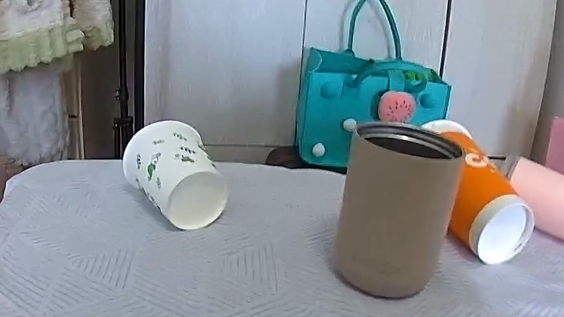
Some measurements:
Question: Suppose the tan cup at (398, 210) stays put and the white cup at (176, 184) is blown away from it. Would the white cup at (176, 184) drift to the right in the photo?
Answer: no

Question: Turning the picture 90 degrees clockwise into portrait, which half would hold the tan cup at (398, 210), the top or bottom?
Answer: bottom

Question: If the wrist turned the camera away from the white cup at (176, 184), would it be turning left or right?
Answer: right

